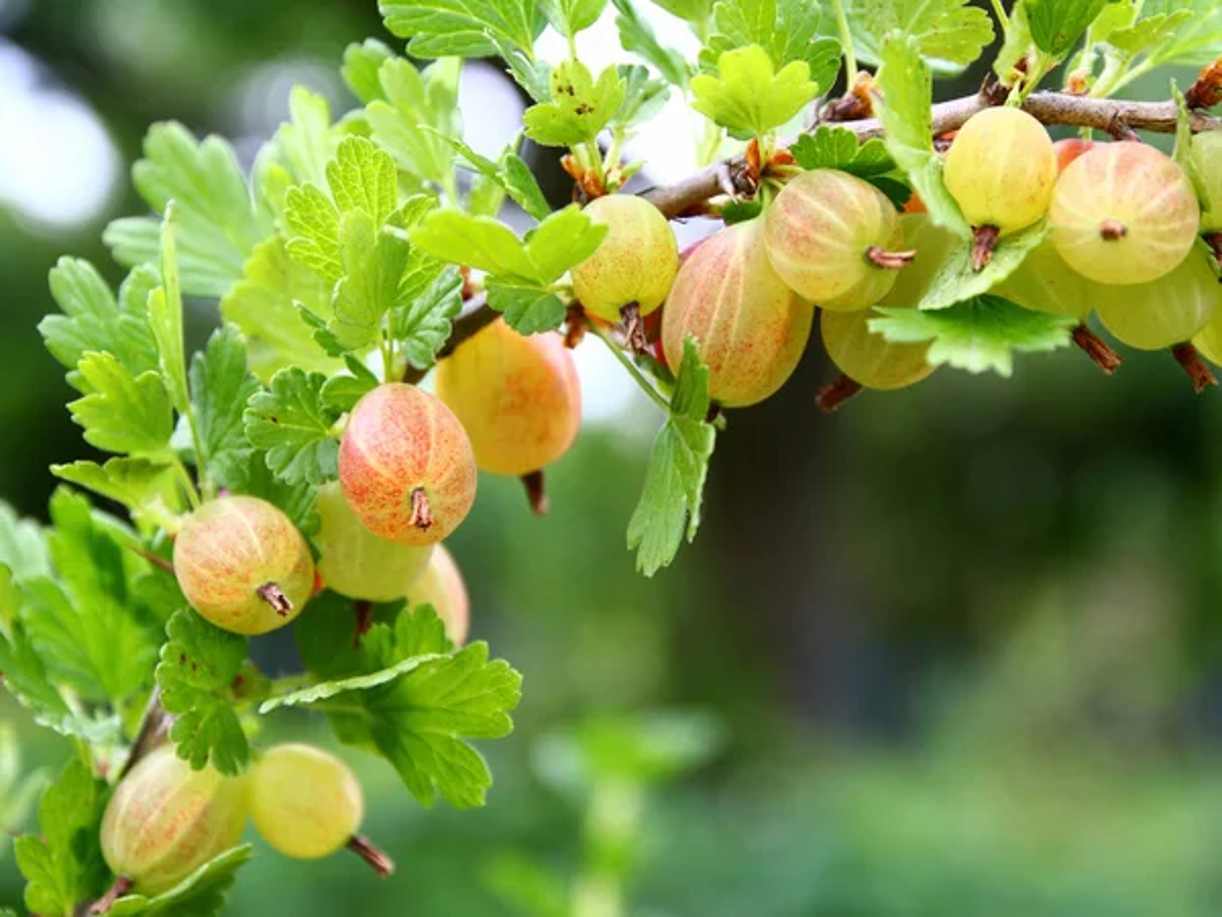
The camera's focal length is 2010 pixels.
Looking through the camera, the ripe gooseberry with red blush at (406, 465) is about 0.240m away.
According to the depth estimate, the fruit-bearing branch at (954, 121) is 0.250m from the camera.
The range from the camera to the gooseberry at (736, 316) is 0.246m.
